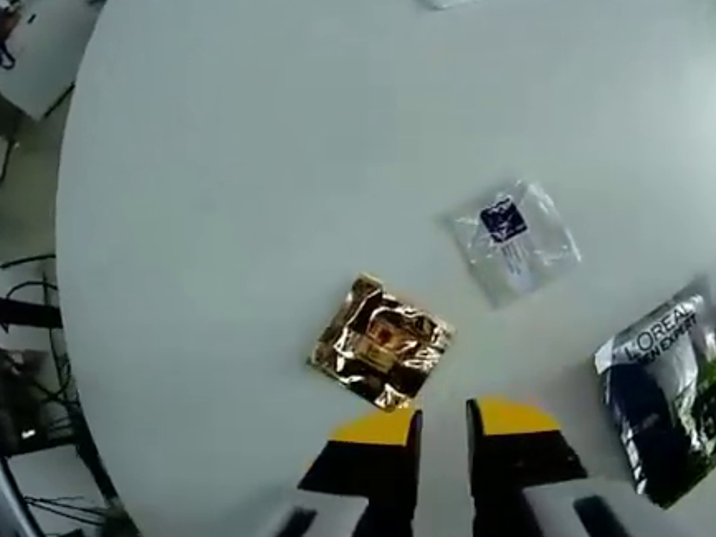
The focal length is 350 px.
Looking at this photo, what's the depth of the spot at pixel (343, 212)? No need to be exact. 21 centimeters
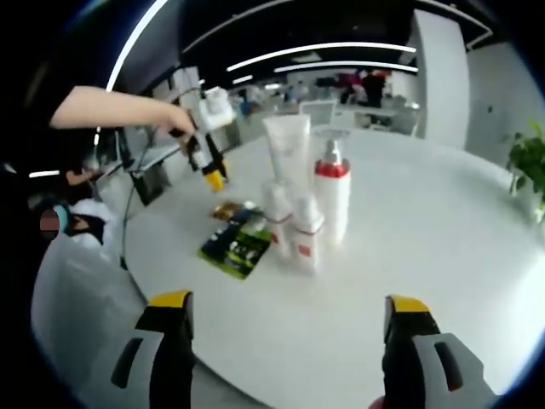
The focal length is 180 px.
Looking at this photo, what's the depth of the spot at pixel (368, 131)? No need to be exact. 84 centimeters
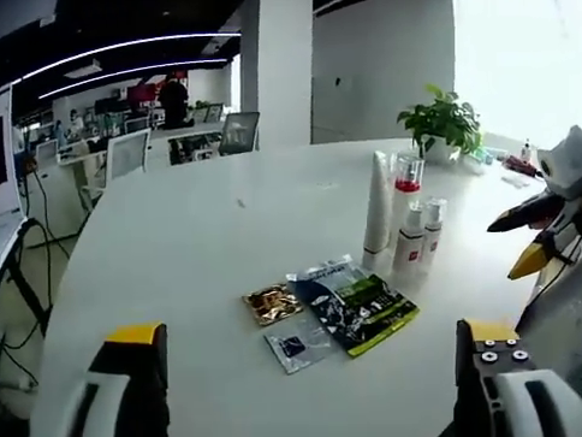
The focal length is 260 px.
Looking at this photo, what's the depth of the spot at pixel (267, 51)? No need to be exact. 249 centimeters
